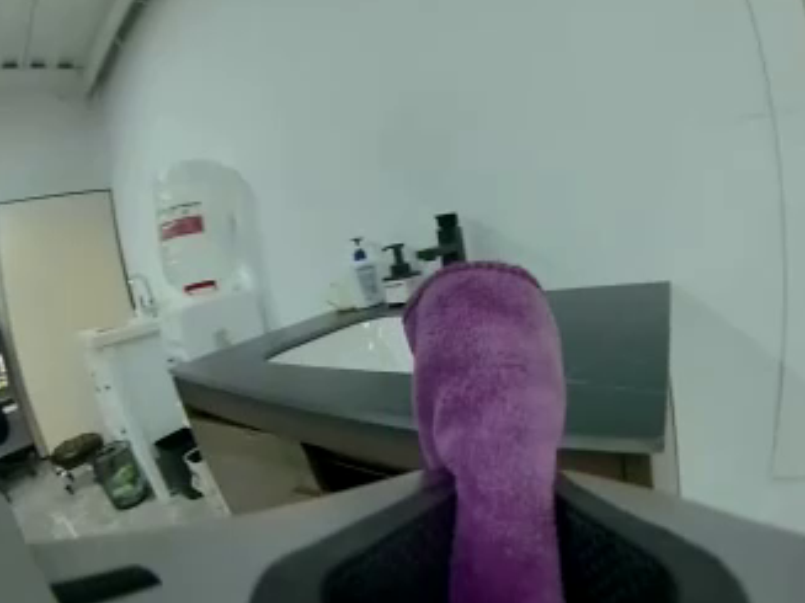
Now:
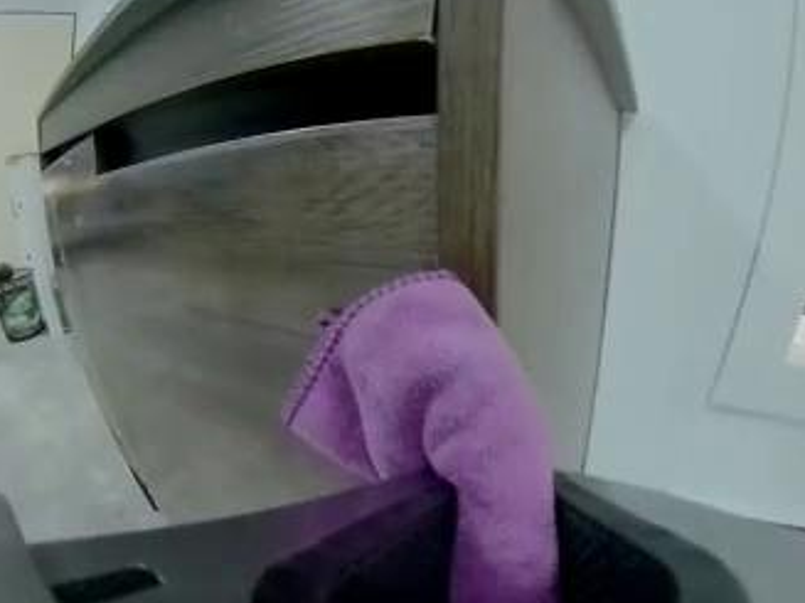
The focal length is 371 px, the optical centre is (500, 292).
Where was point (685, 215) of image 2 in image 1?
[723, 351]
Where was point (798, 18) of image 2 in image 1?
[783, 172]
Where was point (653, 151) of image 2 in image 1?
[689, 310]
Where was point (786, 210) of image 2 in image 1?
[800, 328]
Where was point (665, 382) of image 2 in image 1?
[734, 471]
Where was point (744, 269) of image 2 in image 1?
[777, 378]
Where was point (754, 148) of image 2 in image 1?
[766, 290]
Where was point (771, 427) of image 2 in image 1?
out of view
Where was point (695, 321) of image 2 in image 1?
[747, 423]
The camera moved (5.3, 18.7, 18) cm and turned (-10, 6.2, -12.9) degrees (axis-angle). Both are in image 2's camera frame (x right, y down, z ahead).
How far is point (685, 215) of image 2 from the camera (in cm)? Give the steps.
Match in image 1: (723, 351)
Lens distortion: too large to triangulate
Estimated depth ≈ 49.4 cm
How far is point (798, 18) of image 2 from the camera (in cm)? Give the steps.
Match in image 1: (783, 172)
Lens distortion: too large to triangulate
Estimated depth ≈ 35.7 cm
